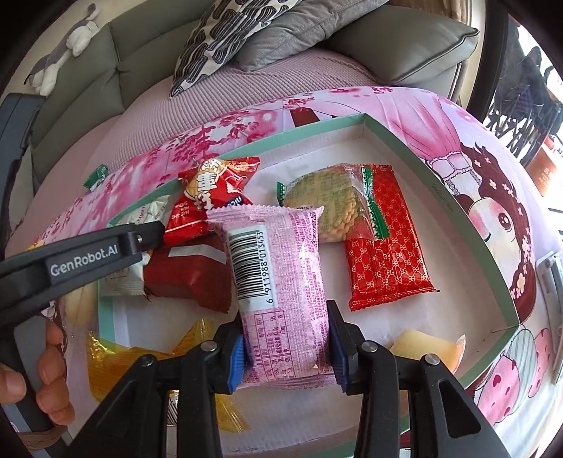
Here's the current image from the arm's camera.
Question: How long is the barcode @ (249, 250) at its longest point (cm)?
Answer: Roughly 3.7 cm

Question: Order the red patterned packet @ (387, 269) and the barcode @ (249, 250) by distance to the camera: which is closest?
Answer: The barcode

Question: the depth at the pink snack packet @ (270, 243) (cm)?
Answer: Roughly 9.6 cm

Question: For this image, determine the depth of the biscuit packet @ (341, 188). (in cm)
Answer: Roughly 13.4 cm

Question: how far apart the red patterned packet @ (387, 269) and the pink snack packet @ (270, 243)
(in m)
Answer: Roughly 0.077 m

